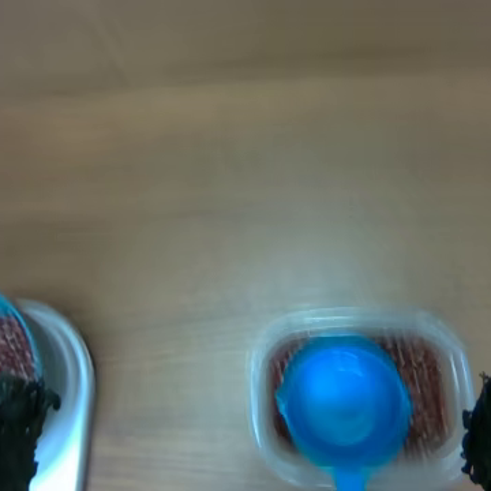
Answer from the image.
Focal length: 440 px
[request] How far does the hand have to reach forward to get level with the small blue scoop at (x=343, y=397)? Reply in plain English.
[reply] To be level with the small blue scoop at (x=343, y=397), the gripper must still advance 0.187 m.
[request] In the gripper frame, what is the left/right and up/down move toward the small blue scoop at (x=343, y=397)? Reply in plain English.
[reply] The in-plane displacement from the gripper axis to the small blue scoop at (x=343, y=397) amounts to 0.061 m to the right and 0.176 m down.
